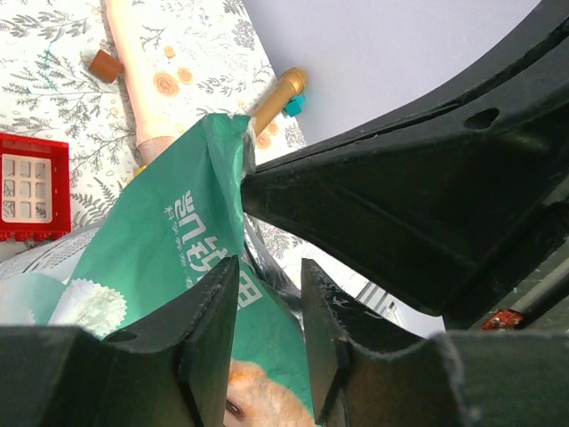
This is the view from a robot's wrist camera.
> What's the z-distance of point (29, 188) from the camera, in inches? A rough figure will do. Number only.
15
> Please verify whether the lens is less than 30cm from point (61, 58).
no
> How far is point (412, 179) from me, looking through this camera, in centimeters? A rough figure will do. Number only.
11
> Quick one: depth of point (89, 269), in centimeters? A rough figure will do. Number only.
18
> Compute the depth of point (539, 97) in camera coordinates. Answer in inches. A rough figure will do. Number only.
3
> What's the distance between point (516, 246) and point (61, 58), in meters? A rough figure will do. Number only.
0.51
